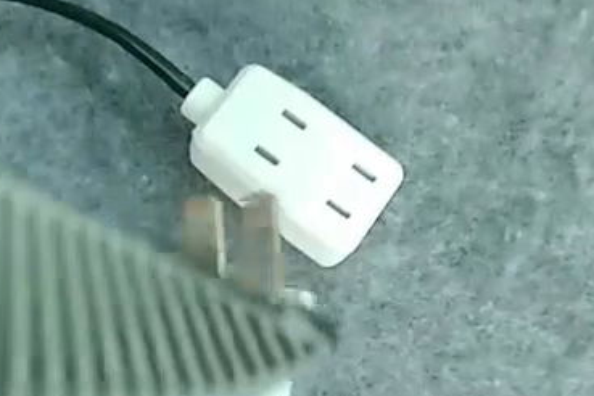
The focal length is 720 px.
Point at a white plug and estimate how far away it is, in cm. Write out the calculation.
Pixel: (264, 136)
Opposite edges: (194, 89), (373, 224)
Span in pixels = sqrt((373 - 194)^2 + (224 - 89)^2) = 224 px
True span ≈ 5.7 cm
Distance from the camera = focal length * true span / span in pixels = 720 * 5.7 / 224 = 18.3 cm
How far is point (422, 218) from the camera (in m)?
0.201
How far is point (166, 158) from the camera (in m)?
0.196
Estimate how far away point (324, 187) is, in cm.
17.9
